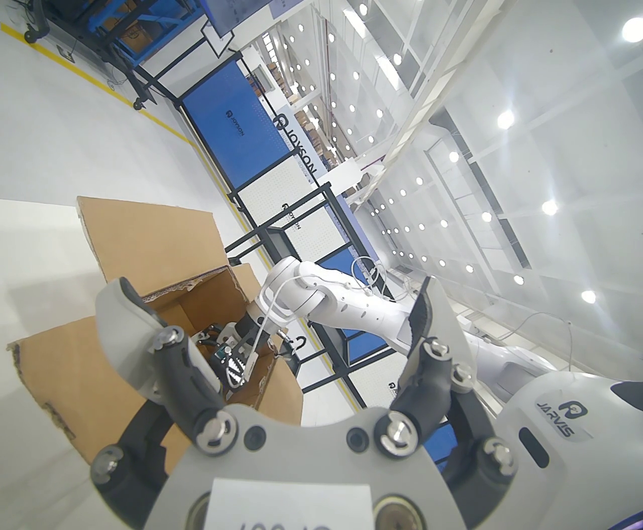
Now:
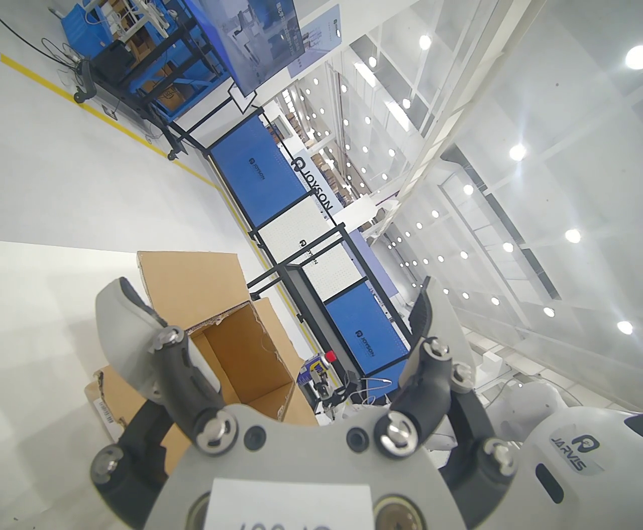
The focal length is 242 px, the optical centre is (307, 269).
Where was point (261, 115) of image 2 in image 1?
[239, 62]
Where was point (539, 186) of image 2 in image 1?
[523, 157]
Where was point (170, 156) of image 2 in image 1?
[136, 105]
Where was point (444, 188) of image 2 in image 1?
[430, 155]
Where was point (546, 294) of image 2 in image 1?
[518, 263]
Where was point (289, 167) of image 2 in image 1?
[271, 123]
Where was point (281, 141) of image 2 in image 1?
[263, 94]
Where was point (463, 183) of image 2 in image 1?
[449, 150]
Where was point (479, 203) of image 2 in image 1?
[463, 171]
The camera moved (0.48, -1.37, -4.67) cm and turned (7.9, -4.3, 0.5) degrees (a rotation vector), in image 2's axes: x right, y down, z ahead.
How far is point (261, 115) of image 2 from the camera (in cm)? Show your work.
Same point in image 1: (239, 62)
Lens distortion: too large to triangulate
Depth by eye ≈ 347.1 cm
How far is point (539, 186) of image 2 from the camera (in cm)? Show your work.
Same point in image 1: (523, 157)
Lens distortion: too large to triangulate
Depth by eye ≈ 385.3 cm
